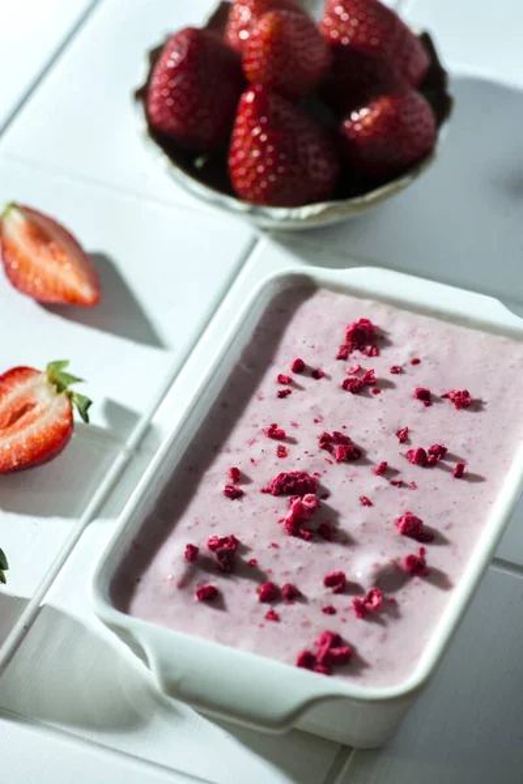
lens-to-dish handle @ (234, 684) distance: 45.0 cm.
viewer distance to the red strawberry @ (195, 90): 59.4 cm.
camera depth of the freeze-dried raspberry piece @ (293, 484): 48.2 cm.
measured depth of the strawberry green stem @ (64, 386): 54.6 cm.
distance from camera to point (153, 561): 47.5 cm.
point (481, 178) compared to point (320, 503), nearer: Point (320, 503).
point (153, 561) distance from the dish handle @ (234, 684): 4.2 cm.
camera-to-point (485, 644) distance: 50.4 cm.
